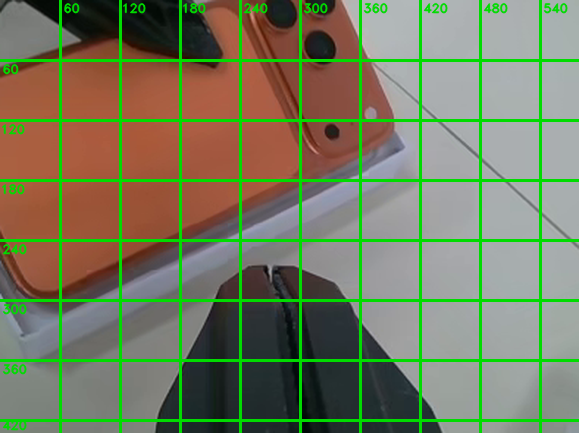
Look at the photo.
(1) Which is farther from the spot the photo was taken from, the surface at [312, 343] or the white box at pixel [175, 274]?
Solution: the white box at pixel [175, 274]
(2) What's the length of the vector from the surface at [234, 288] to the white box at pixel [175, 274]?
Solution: 11.6cm
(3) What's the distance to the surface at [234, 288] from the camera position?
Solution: 8.6cm
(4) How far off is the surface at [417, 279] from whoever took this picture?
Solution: 24.7cm
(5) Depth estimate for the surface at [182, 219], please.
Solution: 19.1cm
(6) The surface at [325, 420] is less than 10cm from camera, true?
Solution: yes
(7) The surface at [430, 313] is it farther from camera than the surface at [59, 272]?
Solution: yes
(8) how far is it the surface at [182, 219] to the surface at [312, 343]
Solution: 12.8cm
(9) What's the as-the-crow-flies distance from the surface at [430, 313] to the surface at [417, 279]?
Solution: 1.5cm
